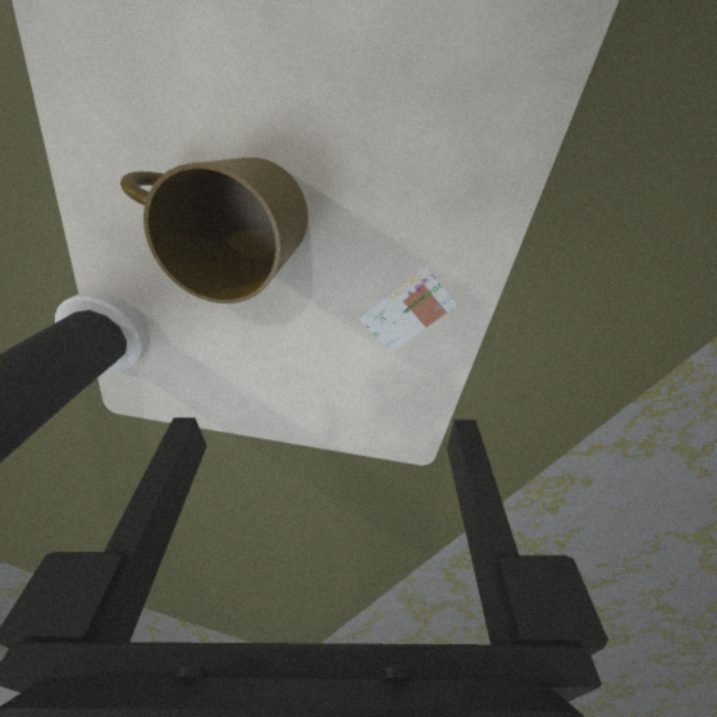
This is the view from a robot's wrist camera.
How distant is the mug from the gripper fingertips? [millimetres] ~290 millimeters
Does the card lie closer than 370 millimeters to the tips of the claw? Yes
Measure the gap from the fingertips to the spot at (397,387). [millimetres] ~313 millimeters
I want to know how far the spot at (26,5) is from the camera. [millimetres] ~270 millimeters
